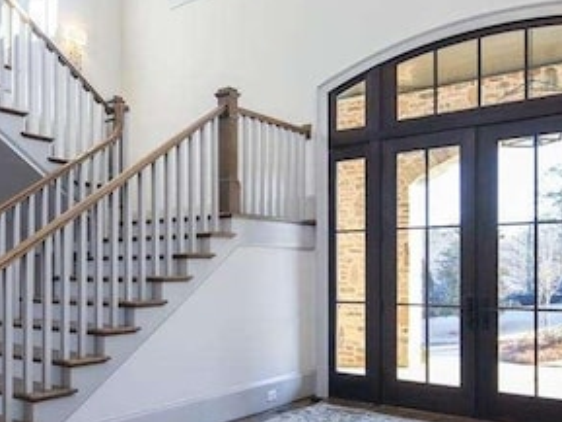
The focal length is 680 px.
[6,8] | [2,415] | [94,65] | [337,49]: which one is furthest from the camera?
[94,65]

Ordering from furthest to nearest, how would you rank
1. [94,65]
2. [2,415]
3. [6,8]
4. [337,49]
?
[94,65]
[337,49]
[6,8]
[2,415]

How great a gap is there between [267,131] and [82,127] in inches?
63.2

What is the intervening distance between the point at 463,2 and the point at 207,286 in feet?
9.73

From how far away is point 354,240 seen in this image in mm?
5995

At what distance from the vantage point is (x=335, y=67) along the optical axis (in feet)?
20.0

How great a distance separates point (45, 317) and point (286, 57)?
3.69 meters

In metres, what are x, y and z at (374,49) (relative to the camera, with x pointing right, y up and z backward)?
(0.77, 1.38, -5.89)

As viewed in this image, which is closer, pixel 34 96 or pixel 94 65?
pixel 34 96

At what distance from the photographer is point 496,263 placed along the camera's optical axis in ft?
17.5

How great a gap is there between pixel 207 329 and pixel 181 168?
1.17 m

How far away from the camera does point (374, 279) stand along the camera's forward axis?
231 inches

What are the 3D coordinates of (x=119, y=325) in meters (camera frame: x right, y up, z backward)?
(-1.03, -0.73, -4.26)

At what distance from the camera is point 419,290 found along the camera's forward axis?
5695mm

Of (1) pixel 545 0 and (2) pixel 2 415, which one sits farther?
(1) pixel 545 0

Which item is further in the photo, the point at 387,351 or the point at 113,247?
the point at 387,351

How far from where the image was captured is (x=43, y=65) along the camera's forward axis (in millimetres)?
5368

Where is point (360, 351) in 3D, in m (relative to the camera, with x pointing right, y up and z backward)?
(0.63, -1.15, -5.91)

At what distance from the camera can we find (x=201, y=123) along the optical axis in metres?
5.02

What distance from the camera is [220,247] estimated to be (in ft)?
16.4

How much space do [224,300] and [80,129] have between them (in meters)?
2.00

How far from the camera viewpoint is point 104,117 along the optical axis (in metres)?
5.99

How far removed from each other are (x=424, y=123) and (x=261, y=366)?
7.63 feet
